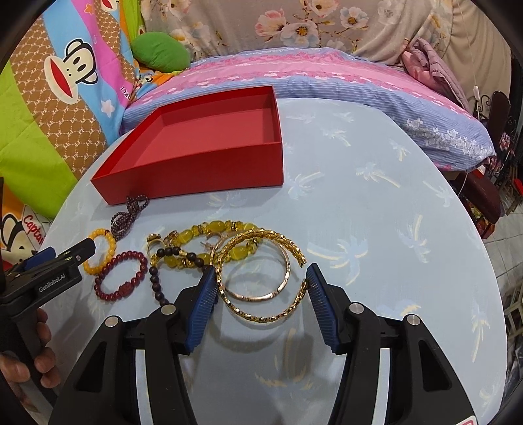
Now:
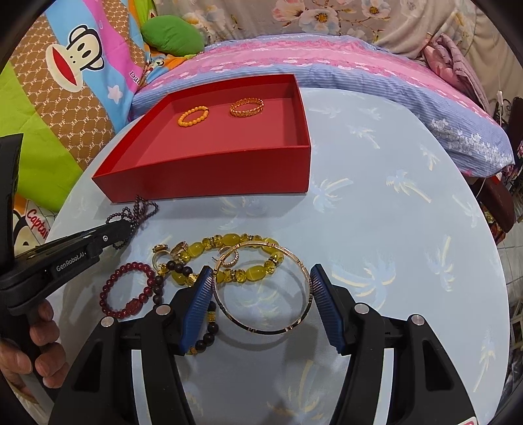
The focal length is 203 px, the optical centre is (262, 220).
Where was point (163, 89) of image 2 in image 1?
[153, 103]
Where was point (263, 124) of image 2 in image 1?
[245, 132]
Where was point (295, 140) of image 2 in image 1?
[272, 141]
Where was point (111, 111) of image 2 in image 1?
[104, 124]
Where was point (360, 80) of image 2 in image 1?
[335, 88]
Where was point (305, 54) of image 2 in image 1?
[285, 67]
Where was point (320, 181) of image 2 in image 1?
[295, 176]
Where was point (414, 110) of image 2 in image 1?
[389, 112]
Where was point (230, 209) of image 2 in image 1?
[216, 202]
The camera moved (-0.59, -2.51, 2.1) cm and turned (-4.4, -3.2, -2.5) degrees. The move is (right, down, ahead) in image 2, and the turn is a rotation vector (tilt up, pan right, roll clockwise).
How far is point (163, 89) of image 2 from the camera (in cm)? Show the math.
Match in image 1: (153, 103)
Lens distortion: too large to triangulate
Estimated depth ≈ 39.3 cm
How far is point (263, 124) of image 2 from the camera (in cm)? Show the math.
Match in image 1: (245, 132)
Lens distortion: too large to triangulate
Estimated depth ≈ 25.8 cm
